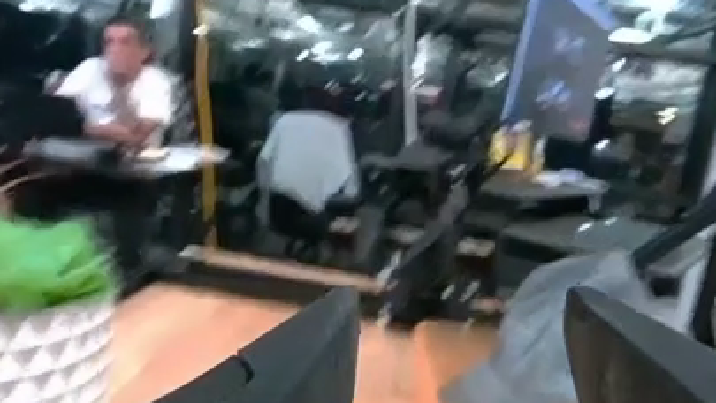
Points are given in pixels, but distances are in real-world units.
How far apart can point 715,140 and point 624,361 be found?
4.41 meters

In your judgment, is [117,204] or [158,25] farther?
[158,25]

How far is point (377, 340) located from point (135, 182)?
5.705 feet

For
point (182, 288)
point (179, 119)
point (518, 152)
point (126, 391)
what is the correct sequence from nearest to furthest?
point (126, 391)
point (182, 288)
point (518, 152)
point (179, 119)

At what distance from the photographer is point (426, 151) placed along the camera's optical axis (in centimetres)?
59.8

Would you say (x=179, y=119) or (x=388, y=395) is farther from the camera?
(x=179, y=119)

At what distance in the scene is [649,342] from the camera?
74 mm

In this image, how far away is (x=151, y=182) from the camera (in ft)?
7.27

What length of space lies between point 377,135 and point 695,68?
2292 millimetres

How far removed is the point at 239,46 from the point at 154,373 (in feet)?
11.51

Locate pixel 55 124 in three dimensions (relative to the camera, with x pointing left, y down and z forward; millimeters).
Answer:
(1145, -292, 2306)

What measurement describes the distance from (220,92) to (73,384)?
3.63 meters

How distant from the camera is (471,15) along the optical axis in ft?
12.60

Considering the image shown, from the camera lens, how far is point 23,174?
2485mm

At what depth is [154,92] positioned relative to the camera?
273.5 cm

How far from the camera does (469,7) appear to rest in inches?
151.09

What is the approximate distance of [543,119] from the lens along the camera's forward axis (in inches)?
65.03

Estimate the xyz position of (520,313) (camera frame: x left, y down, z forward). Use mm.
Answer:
(-149, 103, 509)

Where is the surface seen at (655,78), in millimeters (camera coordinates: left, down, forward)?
(-2096, -869, 3854)

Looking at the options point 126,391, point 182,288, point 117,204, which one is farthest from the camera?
point 117,204

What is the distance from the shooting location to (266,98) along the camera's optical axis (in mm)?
3818

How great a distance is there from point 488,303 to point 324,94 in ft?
10.19
